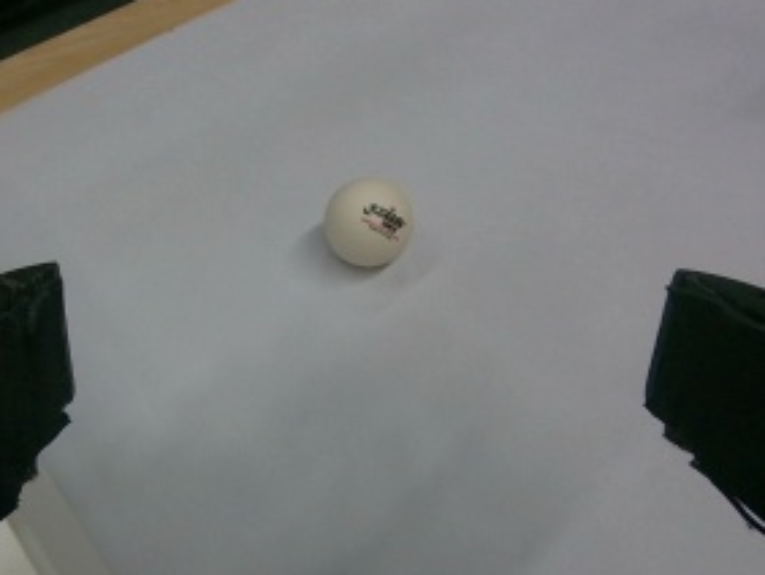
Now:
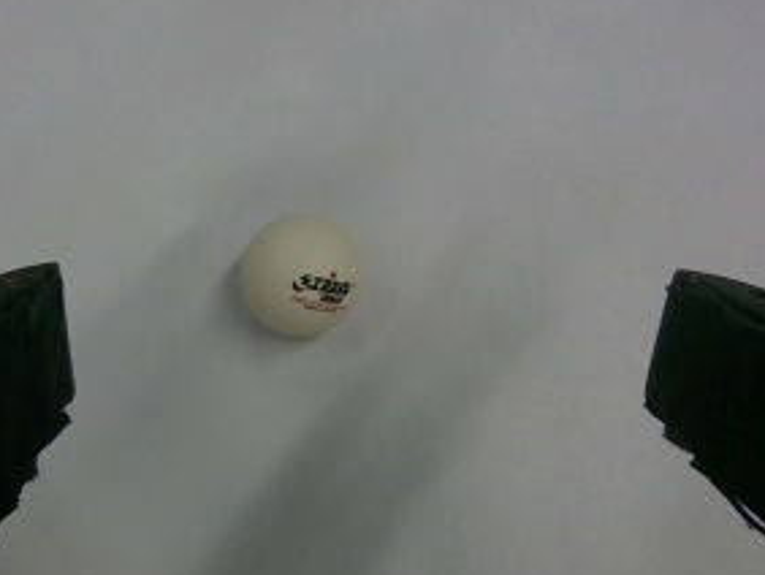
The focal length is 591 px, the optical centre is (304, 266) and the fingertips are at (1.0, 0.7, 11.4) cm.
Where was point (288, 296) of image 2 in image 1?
[358, 219]
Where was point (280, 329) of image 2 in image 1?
[349, 258]
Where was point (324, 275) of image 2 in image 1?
[386, 207]
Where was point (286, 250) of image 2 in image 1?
[358, 194]
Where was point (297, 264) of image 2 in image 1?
[367, 199]
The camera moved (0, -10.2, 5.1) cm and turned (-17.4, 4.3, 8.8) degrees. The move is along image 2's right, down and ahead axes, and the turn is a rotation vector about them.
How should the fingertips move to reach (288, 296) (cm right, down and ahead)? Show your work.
Match in image 1: (358, 219)
Lens distortion: small
Corrected for the turn = (358, 219) rotated by (17.4, -4.3, -8.8) degrees = (293, 24)
Parallax in y = 24 - 296 = -272 px
Pixels from centre = 24 - 266 = -242 px
Depth = (focal length * move down - pixels from centre * move ahead) / parallax = (591 * (-10.2) - (-242) * 5.1) / (-272) = (-6028.2 - (-1234.2)) / (-272) = -4794 / (-272) = 17.6 cm
Right of the camera = (x - centre x) * depth / focal length = (288 - 304) * 17.6 / 591 = -0.5 cm
Down from the camera = (y - centre y) * depth / focal length = (296 - 266) * 17.6 / 591 = 0.9 cm
Offset = (right, down, depth) - fingertips = (-0.5, 0.9, 17.6) - (1.0, 0.7, 11.4) = (-1.5, 0.2, 6.2) cm
If I closed now, would that point be between the fingertips? no
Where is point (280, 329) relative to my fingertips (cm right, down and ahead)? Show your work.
Match in image 1: (349, 258)
Lens distortion: small
Corrected for the turn = (349, 258) rotated by (17.4, -4.3, -8.8) degrees = (289, 69)
Parallax in y = 69 - 329 = -260 px
Pixels from centre = 69 - 266 = -197 px
Depth = (focal length * move down - pixels from centre * move ahead) / parallax = (591 * (-10.2) - (-197) * 5.1) / (-260) = (-6028.2 - (-1004.7)) / (-260) = -5023.5 / (-260) = 19.3 cm
Right of the camera = (x - centre x) * depth / focal length = (280 - 304) * 19.3 / 591 = -0.8 cm
Down from the camera = (y - centre y) * depth / focal length = (329 - 266) * 19.3 / 591 = 2.1 cm
Offset = (right, down, depth) - fingertips = (-0.8, 2.1, 19.3) - (1.0, 0.7, 11.4) = (-1.8, 1.4, 7.9) cm
If I closed now, would that point be between the fingertips? no
